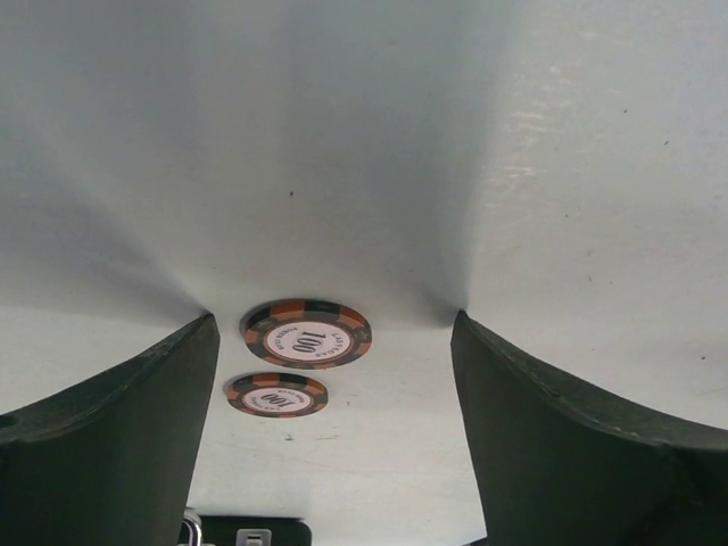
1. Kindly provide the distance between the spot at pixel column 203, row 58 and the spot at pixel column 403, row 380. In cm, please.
14.1
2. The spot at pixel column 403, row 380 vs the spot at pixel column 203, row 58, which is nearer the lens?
spot at pixel column 203, row 58
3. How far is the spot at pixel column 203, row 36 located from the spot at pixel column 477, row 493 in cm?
37.0
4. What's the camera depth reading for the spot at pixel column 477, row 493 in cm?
36.6
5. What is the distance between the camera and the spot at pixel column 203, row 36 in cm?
7.5
